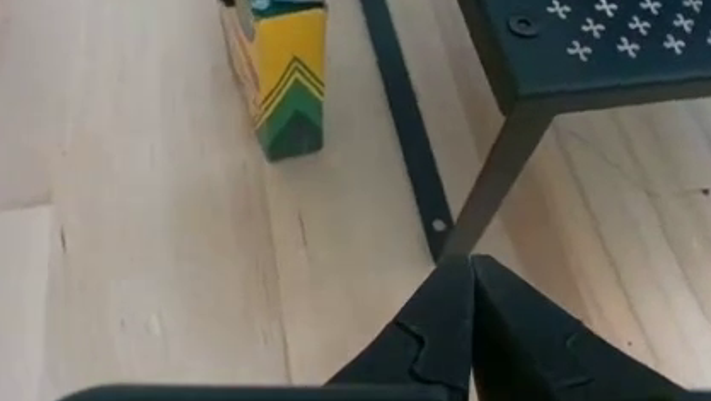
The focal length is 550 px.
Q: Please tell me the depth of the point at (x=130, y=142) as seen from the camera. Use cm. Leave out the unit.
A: 28.0
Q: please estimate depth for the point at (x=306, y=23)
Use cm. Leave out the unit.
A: 20.1
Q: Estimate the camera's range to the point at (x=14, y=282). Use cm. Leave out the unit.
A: 24.7
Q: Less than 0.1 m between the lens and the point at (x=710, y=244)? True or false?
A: False
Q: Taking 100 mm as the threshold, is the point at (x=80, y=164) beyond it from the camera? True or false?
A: True
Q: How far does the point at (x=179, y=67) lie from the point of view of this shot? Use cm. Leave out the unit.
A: 30.3
